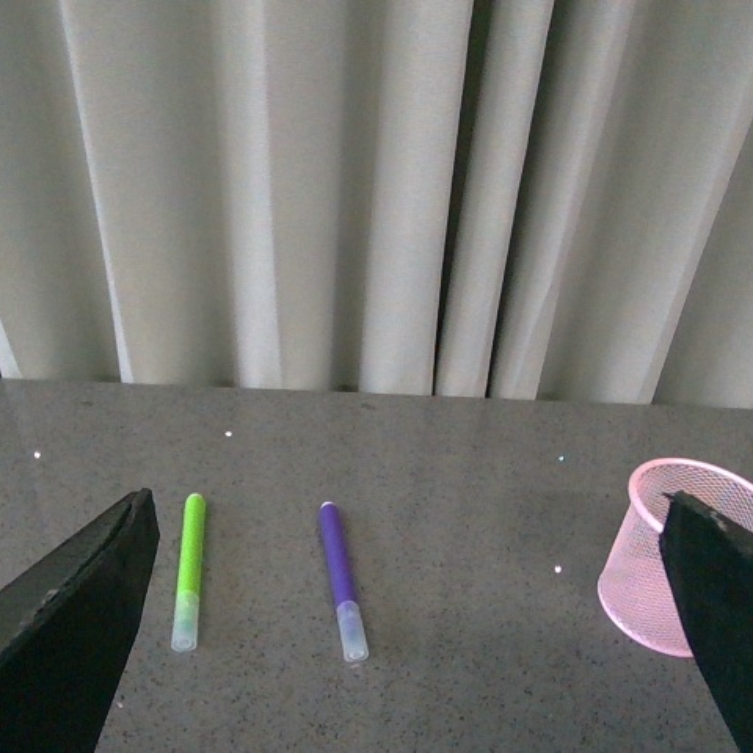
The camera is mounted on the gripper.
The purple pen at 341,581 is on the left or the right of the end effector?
From what I can see, left.
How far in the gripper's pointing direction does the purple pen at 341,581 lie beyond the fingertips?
22.8 cm along the approach axis.
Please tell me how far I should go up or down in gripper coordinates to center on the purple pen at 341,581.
Go 26.3 cm down.
